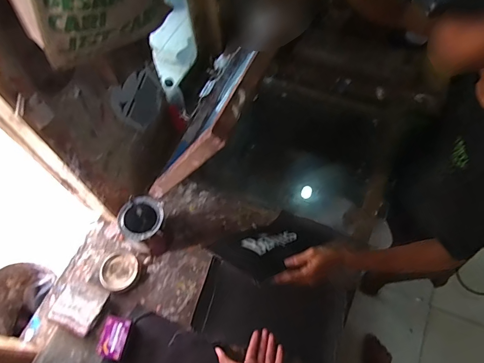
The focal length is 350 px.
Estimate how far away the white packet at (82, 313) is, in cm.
87.6
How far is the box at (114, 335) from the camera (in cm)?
83.6
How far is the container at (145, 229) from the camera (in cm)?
91.6
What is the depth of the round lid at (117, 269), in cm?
92.4
